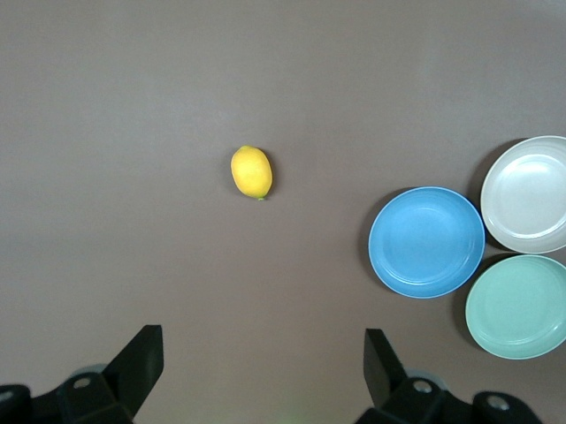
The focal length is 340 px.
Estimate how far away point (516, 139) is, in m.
0.57
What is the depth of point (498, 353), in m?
0.61
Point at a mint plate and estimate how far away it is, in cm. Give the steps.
Position in the image: (517, 306)
Endpoints: (515, 255), (515, 359)
Size in the image = 359 - 255 = 104 px
Physical size: about 19.2 cm
Distance = focal length * physical size / size in the image = 340 * 19.2 / 104 = 62.8 cm
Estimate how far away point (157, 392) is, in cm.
67.6
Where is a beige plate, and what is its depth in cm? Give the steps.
Position in the image: (528, 195)
Endpoints: (523, 140), (523, 252)
Size in the image = 252 - 140 = 112 px
Physical size: about 19.0 cm
Distance = focal length * physical size / size in the image = 340 * 19.0 / 112 = 57.7 cm
